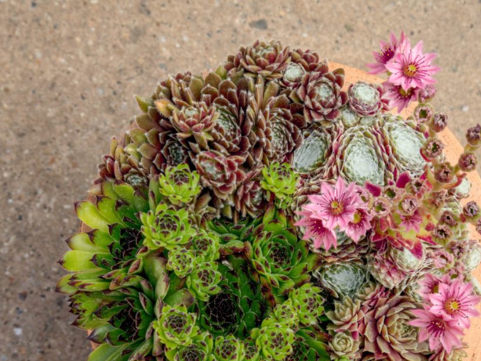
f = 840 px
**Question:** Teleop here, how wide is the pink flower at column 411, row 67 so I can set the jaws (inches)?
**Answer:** About 0.9 in

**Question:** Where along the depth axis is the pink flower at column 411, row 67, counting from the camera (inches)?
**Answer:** About 15.4 in

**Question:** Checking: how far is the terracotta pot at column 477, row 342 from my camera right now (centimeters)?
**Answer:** About 46.9 cm

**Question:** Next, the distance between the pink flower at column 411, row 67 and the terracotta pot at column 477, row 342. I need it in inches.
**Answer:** About 6.4 in

